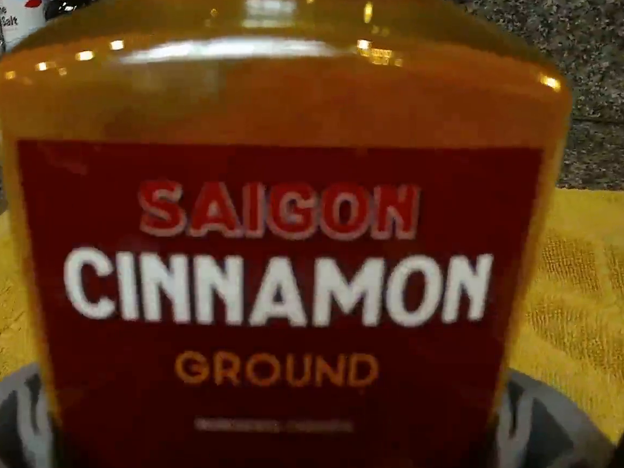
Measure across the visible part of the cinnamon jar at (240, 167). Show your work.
Actual size: about 7.4 cm
Endpoints: (9, 208), (571, 110)
Apparent size = sqrt((571 - 9)^2 + (208 - 110)^2) = 570 px
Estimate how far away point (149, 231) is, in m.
0.066
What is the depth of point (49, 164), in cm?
6.3
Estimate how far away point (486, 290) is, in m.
0.071
